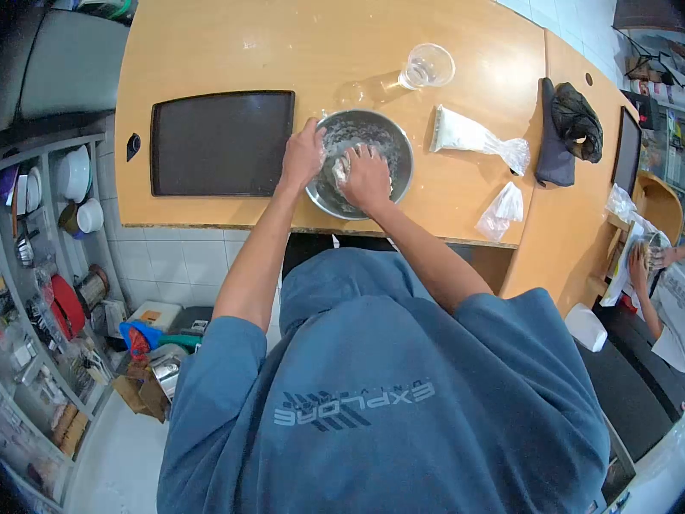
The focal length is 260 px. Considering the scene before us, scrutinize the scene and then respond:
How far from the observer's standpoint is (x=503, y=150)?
48.9 centimetres

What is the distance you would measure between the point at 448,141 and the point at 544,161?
30.4 cm

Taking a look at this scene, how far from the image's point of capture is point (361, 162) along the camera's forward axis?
1.517 feet

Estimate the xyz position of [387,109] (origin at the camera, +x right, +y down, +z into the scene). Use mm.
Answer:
(95, -323, 505)

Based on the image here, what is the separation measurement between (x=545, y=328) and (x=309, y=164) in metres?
0.433

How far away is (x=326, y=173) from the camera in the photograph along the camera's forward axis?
0.544 meters

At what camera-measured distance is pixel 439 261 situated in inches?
14.21

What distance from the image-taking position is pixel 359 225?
2.008 feet

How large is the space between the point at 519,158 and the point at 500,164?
0.201ft

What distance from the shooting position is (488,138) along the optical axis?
0.500 metres

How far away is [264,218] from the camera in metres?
0.394

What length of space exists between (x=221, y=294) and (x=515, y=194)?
0.691 meters

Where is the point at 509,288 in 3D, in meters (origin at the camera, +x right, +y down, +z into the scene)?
(0.546, 0.103, 0.733)

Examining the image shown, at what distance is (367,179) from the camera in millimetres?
462

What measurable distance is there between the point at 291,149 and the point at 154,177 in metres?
0.381

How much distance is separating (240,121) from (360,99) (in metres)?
0.261

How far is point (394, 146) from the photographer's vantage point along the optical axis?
0.508 m

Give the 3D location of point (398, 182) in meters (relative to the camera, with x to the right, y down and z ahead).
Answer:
(0.118, -0.158, 0.536)
